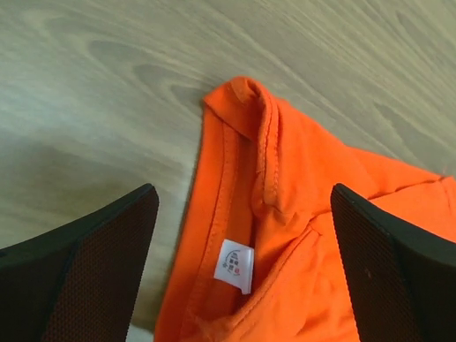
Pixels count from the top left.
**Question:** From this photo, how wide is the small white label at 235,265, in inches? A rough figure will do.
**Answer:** Edge to edge, the small white label at 235,265 spans 1 inch.

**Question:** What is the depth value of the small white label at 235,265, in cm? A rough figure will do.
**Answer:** The distance from the camera to the small white label at 235,265 is 22 centimetres.

